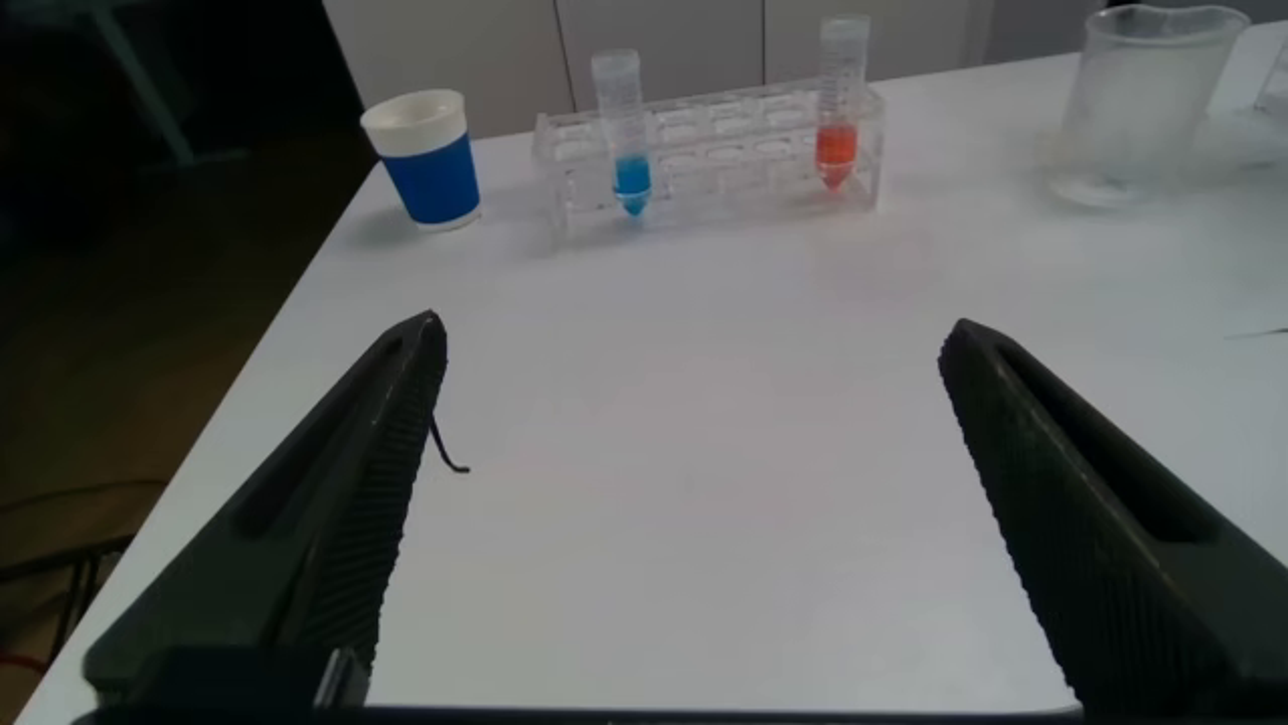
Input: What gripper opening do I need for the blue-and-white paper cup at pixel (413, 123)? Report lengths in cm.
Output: 6.4 centimetres
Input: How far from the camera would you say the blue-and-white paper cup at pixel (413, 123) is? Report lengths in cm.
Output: 46.0 centimetres
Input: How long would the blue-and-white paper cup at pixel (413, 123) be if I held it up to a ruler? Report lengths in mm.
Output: 105 millimetres
